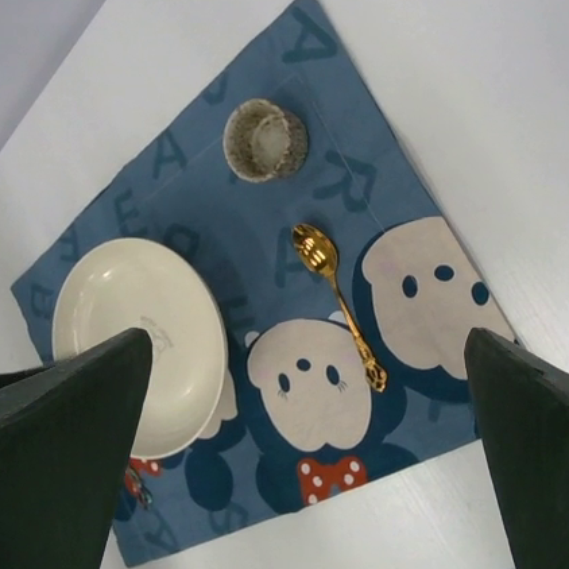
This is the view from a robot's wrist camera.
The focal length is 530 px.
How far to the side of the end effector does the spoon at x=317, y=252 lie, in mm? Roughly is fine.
right 3 mm
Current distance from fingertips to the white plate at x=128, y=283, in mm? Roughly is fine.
406 mm
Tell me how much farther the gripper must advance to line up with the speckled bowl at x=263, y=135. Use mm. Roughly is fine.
335 mm
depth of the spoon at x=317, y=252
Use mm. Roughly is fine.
471 mm
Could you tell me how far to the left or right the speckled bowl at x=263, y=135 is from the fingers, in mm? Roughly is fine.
left 48 mm
